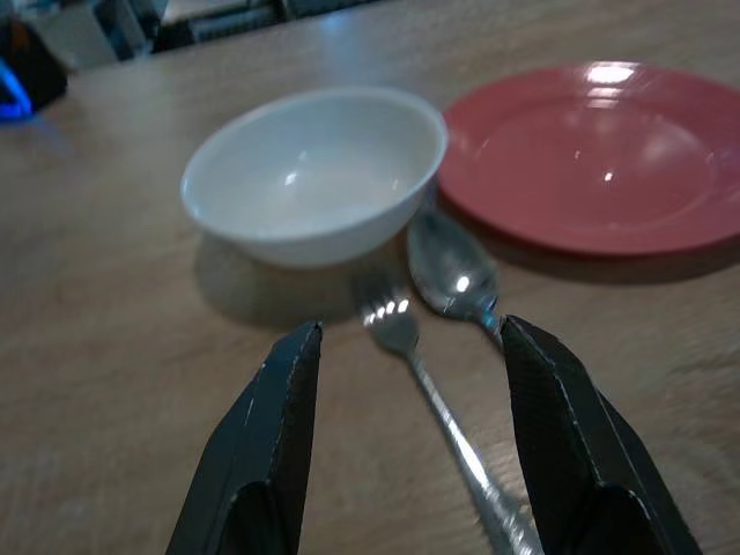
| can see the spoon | yes |
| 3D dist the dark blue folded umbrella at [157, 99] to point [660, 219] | not visible |
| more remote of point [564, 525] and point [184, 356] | point [184, 356] |
